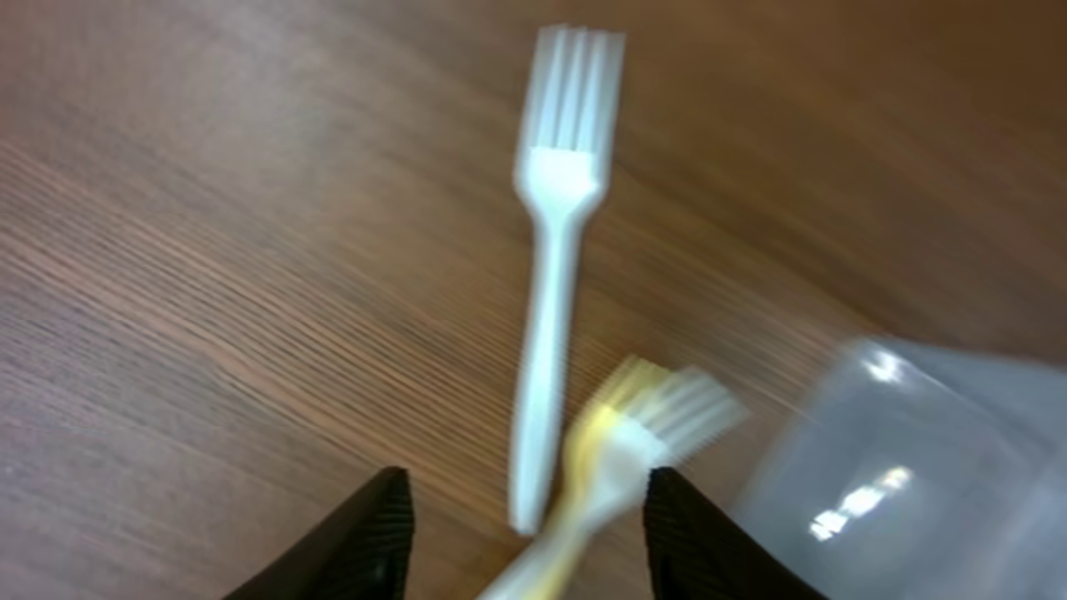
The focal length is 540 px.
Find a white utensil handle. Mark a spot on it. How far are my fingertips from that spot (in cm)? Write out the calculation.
Where the fingertips would meet: at (528, 492), depth ≈ 9.5 cm
White utensil handle: at (542, 367), depth ≈ 19.8 cm
Forward = object depth − fingertip depth = 19.8 − 9.5 = 10.3 cm
Right of the fingertips ≈ 0.4 cm
Down from the fingertips ≈ -0.9 cm
Distance = √(forward² + right² + down²) = √(10.3² + 0.4² + (-0.9)²) = 10.3 cm
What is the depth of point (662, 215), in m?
0.199
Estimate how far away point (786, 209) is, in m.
0.204
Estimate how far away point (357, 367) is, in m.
0.194
